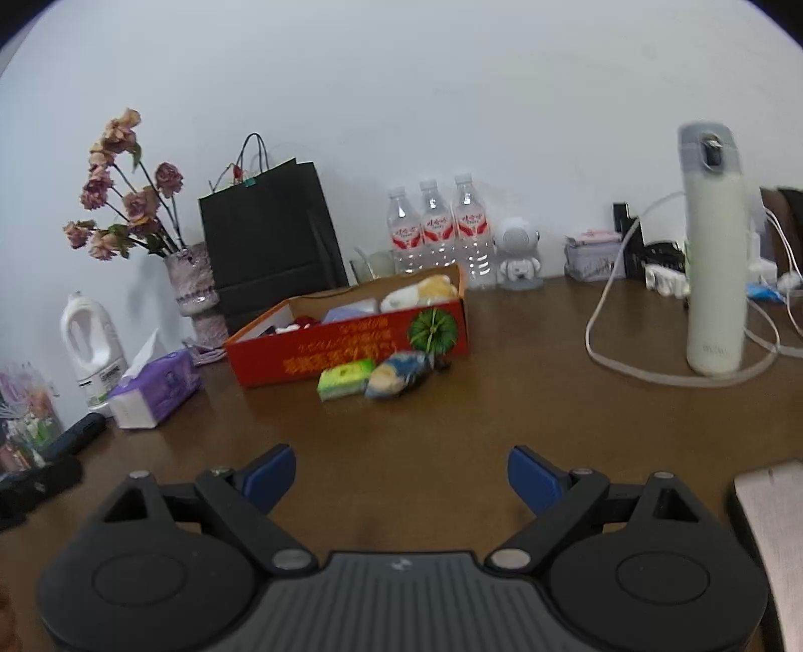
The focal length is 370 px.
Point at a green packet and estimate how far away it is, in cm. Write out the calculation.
Pixel: (345, 376)
Edges: (317, 385), (371, 374)
Size in the image = √((371 − 317)² + (385 − 374)²) = 55 px
Real size ≈ 6.2 cm
Depth = focal length × real size ÷ size in the image = 370 × 6.2 ÷ 55 = 41.7 cm
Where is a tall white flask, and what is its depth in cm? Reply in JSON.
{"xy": [713, 251], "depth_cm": 22.1}
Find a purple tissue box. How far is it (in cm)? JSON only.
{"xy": [153, 391], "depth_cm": 43.6}
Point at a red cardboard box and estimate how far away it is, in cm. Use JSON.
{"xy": [352, 346], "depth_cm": 44.0}
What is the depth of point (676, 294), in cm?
44.9
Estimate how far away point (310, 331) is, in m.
0.437
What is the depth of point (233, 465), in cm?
32.0
